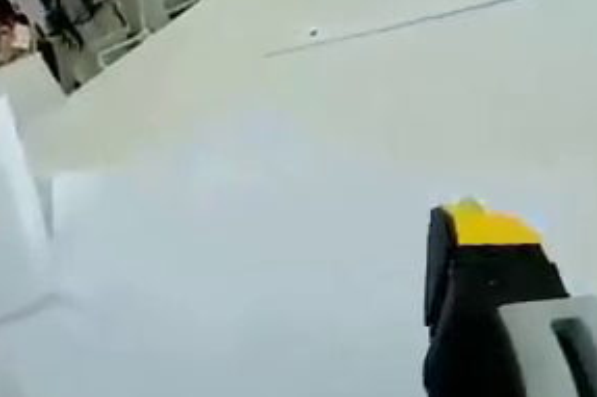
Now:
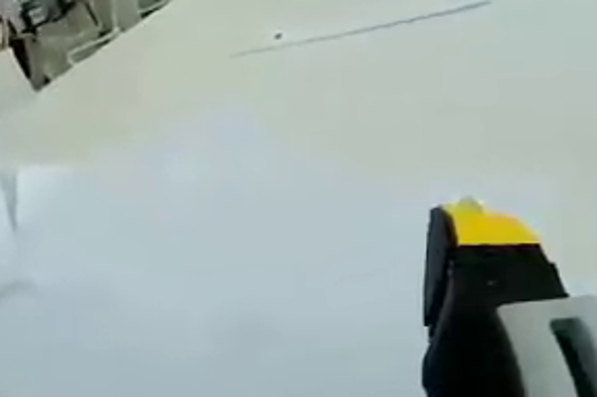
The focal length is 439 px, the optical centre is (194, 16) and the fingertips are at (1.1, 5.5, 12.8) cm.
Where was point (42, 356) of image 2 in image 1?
[78, 367]
